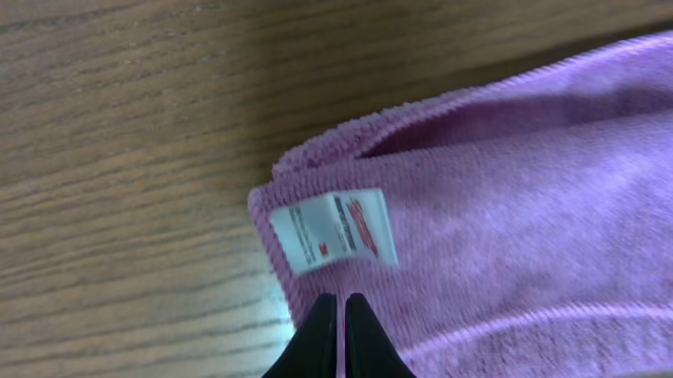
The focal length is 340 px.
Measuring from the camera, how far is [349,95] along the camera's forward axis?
125 millimetres

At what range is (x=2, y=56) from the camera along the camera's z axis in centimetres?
12.6

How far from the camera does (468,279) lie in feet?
0.40

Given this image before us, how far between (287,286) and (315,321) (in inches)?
1.71

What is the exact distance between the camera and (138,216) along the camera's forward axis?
0.13 meters

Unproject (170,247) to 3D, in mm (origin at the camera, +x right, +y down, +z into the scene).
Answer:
(-67, 23, 136)

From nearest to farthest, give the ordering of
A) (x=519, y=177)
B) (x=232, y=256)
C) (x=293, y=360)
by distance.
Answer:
(x=293, y=360)
(x=519, y=177)
(x=232, y=256)

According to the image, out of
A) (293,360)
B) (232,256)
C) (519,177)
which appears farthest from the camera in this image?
(232,256)

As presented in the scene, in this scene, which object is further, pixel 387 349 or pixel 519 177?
pixel 519 177

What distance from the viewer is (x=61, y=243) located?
0.14 meters

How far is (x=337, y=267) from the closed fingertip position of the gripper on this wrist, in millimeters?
23

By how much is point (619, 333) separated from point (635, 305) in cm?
1.2

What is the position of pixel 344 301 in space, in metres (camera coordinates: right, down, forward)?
(0.002, 0.038, 0.116)

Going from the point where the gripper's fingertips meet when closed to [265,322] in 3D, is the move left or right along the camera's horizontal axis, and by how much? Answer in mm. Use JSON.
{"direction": "left", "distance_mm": 29}

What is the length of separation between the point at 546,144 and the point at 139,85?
0.15 metres

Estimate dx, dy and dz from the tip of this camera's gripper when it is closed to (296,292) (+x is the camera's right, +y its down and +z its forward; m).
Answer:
(-0.014, 0.001, 0.020)

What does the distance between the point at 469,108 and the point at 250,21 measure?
84 mm

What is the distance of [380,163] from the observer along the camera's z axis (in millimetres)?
114

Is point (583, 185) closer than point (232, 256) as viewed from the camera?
Yes

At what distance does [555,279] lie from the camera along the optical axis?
0.396 ft

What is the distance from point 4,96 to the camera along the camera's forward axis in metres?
0.13

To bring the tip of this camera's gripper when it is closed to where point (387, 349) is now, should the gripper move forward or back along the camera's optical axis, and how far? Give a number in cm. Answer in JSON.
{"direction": "back", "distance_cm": 3.2}

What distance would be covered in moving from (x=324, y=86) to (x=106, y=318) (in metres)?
0.13

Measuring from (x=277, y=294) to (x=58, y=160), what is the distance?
10.0cm

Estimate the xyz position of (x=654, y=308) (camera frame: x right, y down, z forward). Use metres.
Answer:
(0.112, 0.043, 0.121)

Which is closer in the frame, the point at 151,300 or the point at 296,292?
the point at 296,292

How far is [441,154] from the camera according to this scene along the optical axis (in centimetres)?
11.5
